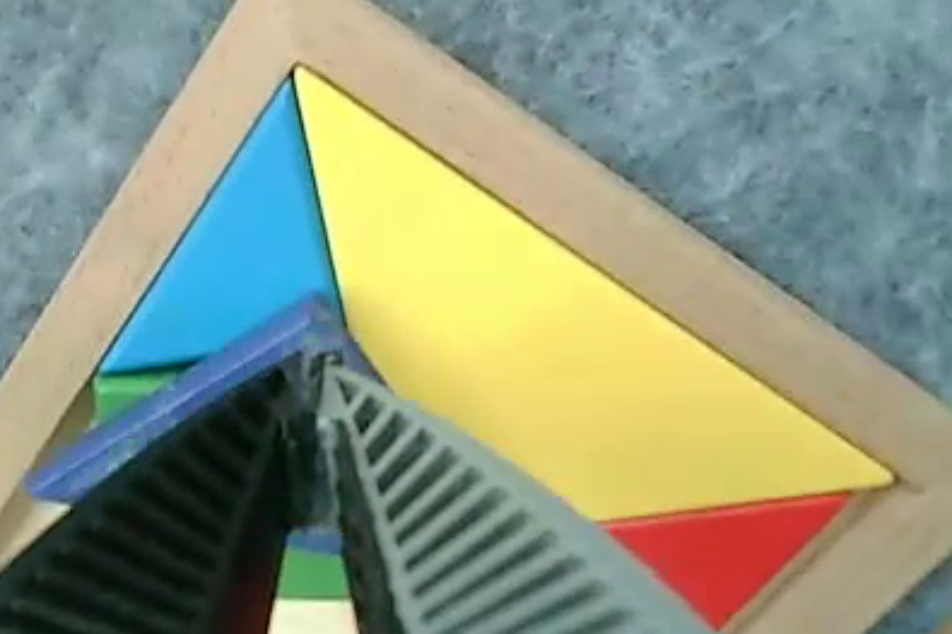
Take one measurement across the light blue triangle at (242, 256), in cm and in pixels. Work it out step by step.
Physical size ≈ 1.8 cm
Endpoints: (190, 223), (309, 300)
Size in pixels = √((309 − 190)² + (300 − 223)²) = 142 px
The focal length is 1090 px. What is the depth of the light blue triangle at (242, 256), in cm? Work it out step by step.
Distance from the camera = focal length × physical size / size in pixels = 1090 × 1.8 / 142 = 13.8 cm
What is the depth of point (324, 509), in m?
0.124
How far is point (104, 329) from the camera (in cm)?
14.5
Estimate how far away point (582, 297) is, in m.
0.139
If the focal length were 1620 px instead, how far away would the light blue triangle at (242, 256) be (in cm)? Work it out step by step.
Distance from the camera = focal length × physical size / size in pixels = 1620 × 1.8 / 142 = 20.5 cm
